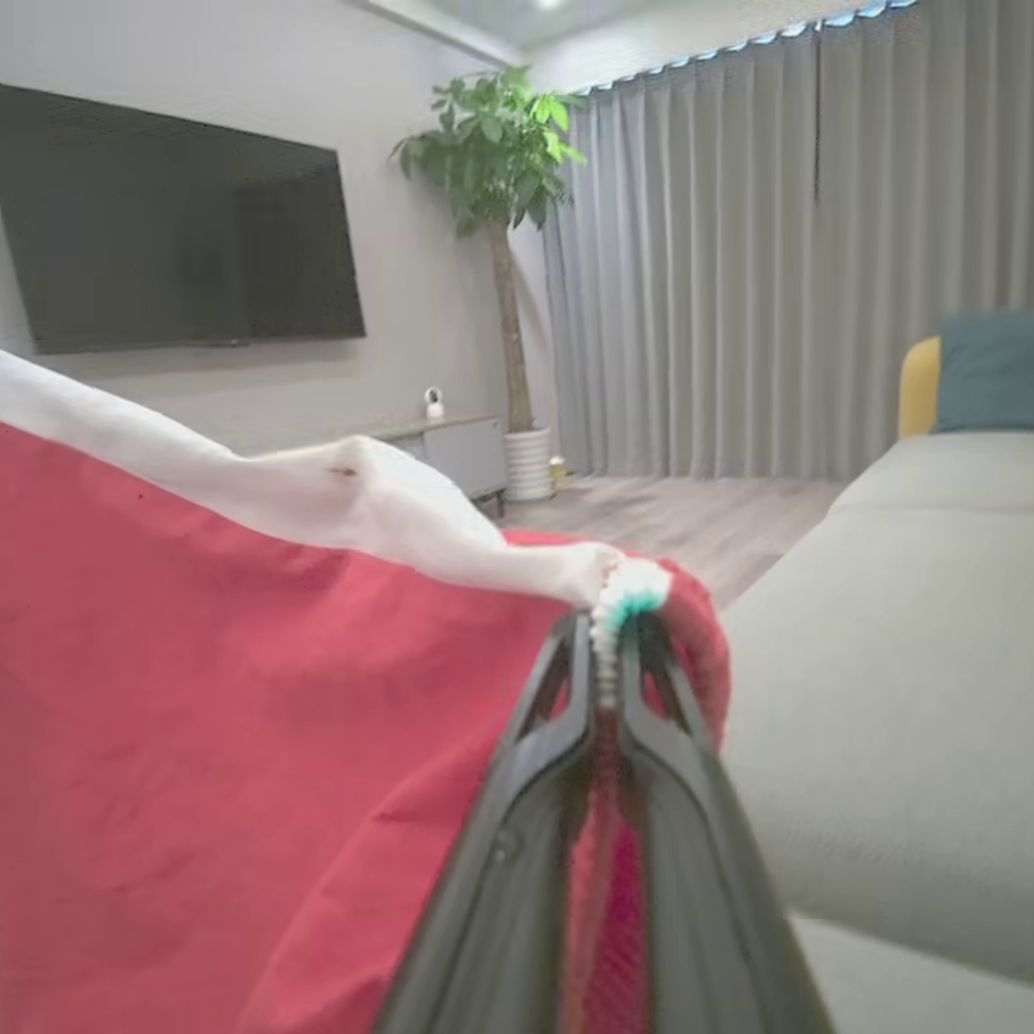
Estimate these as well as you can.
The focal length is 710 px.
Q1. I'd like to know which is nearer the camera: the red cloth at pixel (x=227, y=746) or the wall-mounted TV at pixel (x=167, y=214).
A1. Closer: the red cloth

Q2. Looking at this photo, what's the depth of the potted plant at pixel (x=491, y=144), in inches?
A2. 122.5in from the camera.

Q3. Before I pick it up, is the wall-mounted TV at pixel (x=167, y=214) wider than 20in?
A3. Yep.

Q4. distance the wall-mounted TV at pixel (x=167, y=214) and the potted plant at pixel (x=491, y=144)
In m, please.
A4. 1.466m

